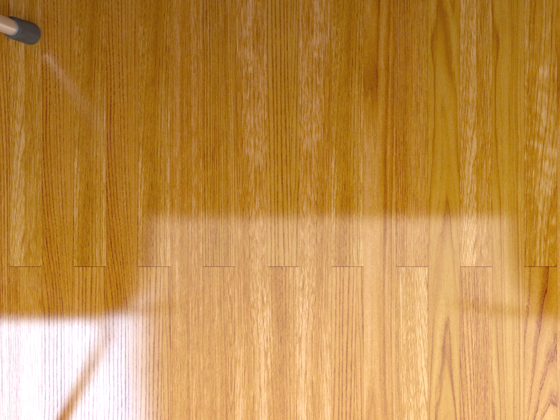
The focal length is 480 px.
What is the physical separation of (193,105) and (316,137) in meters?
0.10

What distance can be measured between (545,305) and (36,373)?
42cm

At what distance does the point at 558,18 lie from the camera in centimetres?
39

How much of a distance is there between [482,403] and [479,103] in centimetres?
24

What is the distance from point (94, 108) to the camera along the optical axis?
39 cm

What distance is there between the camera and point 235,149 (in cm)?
39

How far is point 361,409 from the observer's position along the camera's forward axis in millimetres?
393

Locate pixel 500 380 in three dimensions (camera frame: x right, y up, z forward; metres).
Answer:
(0.18, -0.14, 0.39)

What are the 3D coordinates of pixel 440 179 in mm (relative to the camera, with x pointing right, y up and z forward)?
(130, 25, 392)

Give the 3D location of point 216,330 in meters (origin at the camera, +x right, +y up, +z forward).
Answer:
(-0.05, -0.10, 0.39)

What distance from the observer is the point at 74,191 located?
0.39 metres

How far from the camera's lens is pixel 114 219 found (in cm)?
39

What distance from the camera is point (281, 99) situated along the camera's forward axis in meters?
0.39

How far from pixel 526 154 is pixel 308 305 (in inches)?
8.5

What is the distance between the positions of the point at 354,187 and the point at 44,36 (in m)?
0.28

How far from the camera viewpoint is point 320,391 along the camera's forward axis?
39 centimetres

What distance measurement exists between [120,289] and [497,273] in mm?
306

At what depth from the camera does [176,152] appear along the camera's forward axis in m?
0.39
